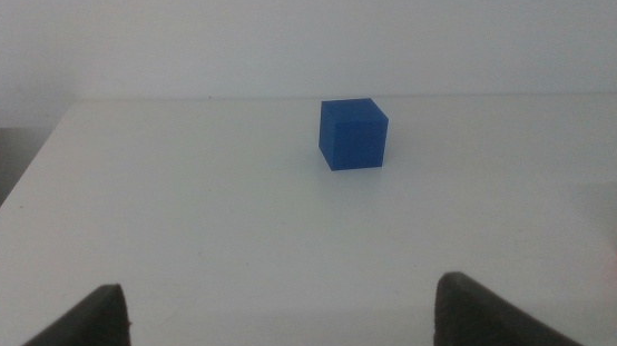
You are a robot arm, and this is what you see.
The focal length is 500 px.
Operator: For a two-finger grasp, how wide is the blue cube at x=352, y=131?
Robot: 6 centimeters
